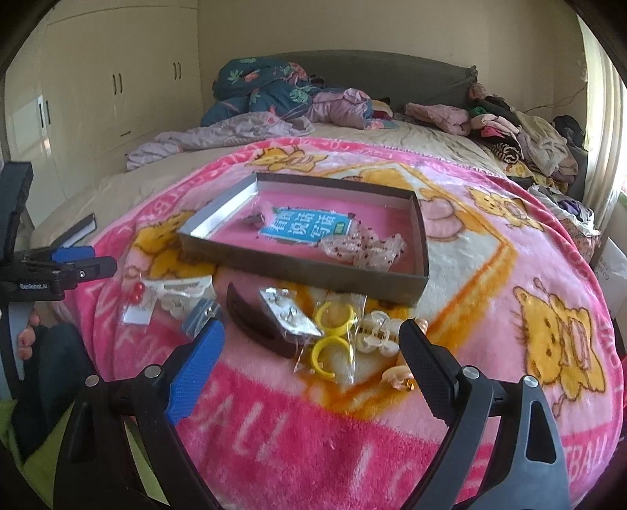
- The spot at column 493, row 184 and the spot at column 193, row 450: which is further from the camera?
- the spot at column 493, row 184
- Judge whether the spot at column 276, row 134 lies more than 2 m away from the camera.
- no
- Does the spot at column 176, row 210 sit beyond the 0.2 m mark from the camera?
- yes
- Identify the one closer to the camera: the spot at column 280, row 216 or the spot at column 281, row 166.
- the spot at column 280, row 216
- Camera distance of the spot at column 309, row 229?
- 0.342 m
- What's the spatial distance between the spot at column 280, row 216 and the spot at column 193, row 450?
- 0.330 m
